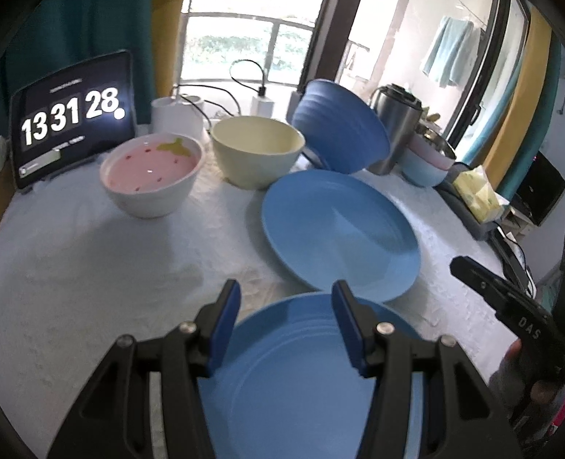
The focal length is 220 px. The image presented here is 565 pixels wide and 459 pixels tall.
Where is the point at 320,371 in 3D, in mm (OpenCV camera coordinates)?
(31, 115, 152)

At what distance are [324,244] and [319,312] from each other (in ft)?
0.309

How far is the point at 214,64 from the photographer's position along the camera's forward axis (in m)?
1.427

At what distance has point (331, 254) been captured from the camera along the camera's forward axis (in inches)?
9.25

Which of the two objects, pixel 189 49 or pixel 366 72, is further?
pixel 366 72

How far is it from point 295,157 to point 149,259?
7.72 inches

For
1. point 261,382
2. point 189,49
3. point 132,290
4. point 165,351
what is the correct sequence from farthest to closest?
point 189,49 > point 132,290 > point 261,382 > point 165,351

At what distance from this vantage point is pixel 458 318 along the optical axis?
0.204 m

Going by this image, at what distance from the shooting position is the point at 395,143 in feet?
1.092

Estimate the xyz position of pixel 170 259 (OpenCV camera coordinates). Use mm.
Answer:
(-105, 28, 191)

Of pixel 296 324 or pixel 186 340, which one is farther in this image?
pixel 296 324

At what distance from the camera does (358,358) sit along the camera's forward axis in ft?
0.223

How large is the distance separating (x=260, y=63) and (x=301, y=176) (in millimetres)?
1889

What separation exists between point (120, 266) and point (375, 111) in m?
0.418

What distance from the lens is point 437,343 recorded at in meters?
0.061

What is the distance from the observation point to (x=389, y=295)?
0.617 ft

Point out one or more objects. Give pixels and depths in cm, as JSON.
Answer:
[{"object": "cream bowl", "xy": [258, 155], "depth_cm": 22.3}, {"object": "tilted dark blue bowl", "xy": [340, 132], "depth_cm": 25.8}]

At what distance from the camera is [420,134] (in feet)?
1.208
